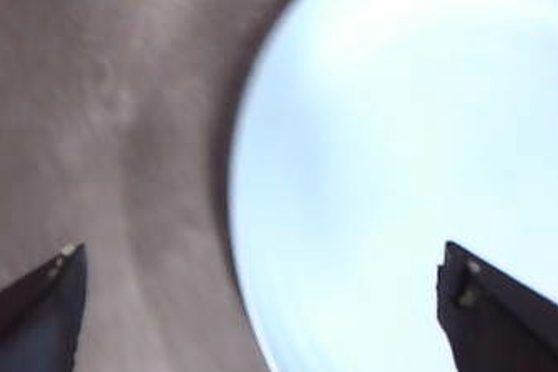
[INFO] axial distance tip to the plate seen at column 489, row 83: 14.2 centimeters.
[INFO] the plate lateral side relative to the gripper: Right.
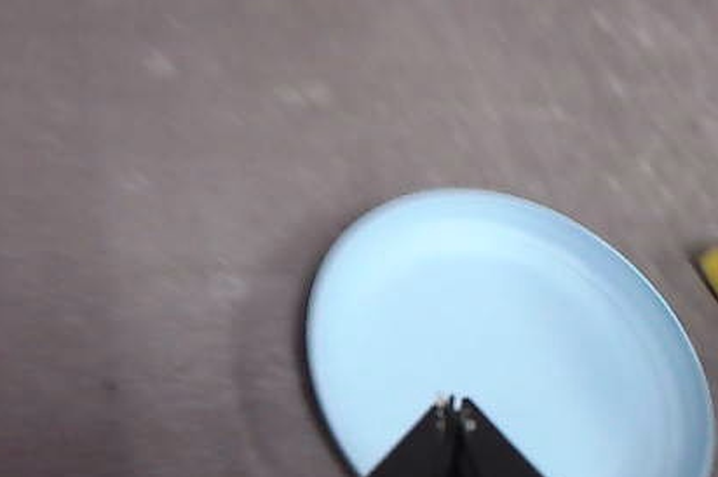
[INFO] axial distance tip to the plate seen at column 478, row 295: 25.8 centimeters.
[INFO] the plate lateral side relative to the gripper: Right.
